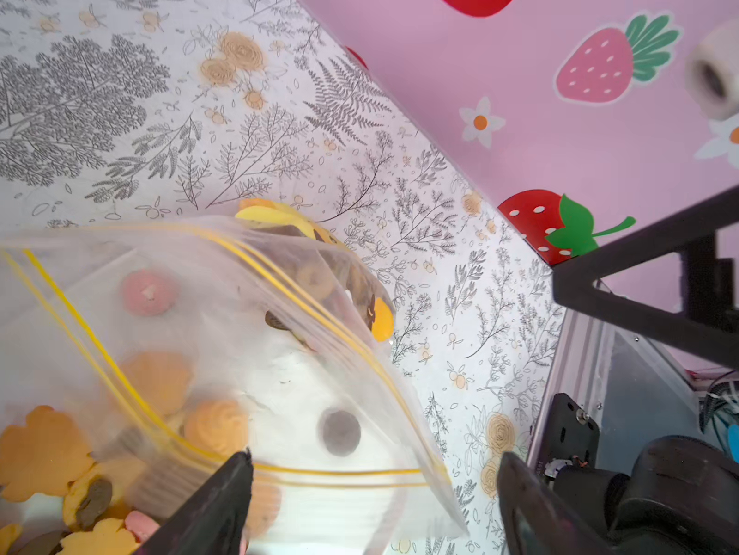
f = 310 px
### between the point at (570, 183) and the point at (294, 169) which is further from camera
a: the point at (294, 169) b: the point at (570, 183)
b

### From the camera, how far is the point at (638, 154)?
a: 347 mm b: 693 mm
a

### Is the point at (635, 305) nearer than 59 mm to the camera or not?
a: Yes b: No
b

### Am I right that the point at (447, 332) is closer to the camera than the point at (45, 466), or not?
a: Yes b: No
b

### Range to the point at (158, 516)?
a: 96 mm b: 174 mm
b

### Estimate the real-world distance between the point at (158, 516) and the point at (45, 466).
a: 170 mm b: 103 mm c: 63 mm
c

### Please estimate how far the point at (294, 169) lies from the point at (447, 332).
a: 402 mm b: 212 mm
b

